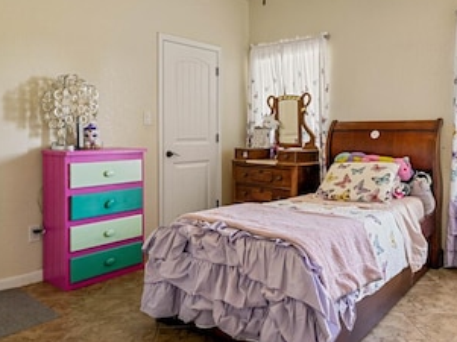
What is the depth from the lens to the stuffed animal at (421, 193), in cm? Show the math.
Edges: (417, 171), (426, 215)
True size parallel to the image plane ≈ 36.5 cm
Size in the image = √((426 - 417)² + (215 - 171)²) = 45 px
Focal length ≈ 400 px
Depth = focal length · true size / size in the image = 400 · 36.5 / 45 = 324.4 cm
